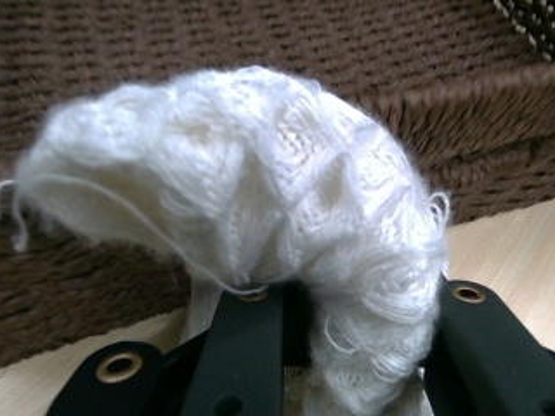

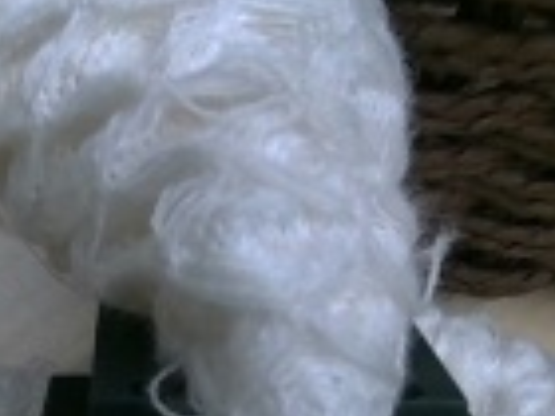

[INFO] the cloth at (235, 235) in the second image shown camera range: 6.6 cm
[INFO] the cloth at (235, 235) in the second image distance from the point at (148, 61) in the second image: 1.5 cm
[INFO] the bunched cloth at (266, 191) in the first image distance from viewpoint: 6.2 cm
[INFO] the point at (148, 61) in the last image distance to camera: 6.8 cm
